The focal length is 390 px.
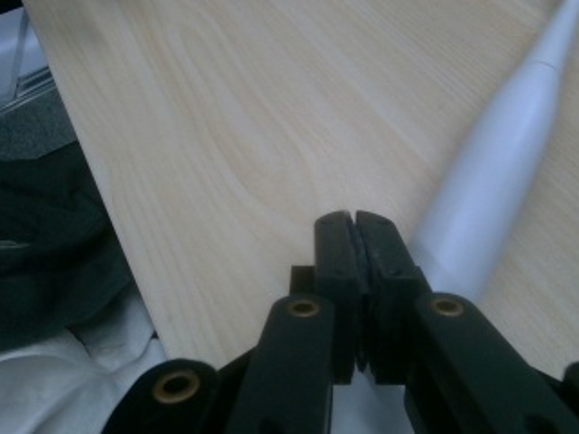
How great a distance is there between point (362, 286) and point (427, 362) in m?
0.02

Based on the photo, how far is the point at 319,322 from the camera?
6.6cm

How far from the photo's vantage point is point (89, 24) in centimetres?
20.9

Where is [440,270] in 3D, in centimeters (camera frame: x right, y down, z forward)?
(3.9, 1.4, 9.9)

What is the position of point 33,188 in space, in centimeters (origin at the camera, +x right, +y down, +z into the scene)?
(-17.7, -1.9, 28.2)

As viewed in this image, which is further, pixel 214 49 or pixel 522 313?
pixel 214 49

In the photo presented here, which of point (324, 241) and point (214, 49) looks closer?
point (324, 241)

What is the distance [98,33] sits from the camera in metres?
0.20

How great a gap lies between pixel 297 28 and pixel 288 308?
15.5 cm

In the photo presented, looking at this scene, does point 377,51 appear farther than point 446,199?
Yes

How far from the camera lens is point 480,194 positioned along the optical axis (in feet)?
0.42

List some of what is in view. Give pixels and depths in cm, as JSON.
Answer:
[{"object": "toothbrush handle", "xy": [502, 163], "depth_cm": 13.1}]

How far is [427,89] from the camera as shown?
0.16 meters

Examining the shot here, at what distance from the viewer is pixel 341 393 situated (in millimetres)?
93

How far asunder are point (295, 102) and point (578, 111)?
0.11m

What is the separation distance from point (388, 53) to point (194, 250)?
0.12m

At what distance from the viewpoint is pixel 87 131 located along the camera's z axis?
17.8 cm

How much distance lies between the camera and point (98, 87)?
188 mm
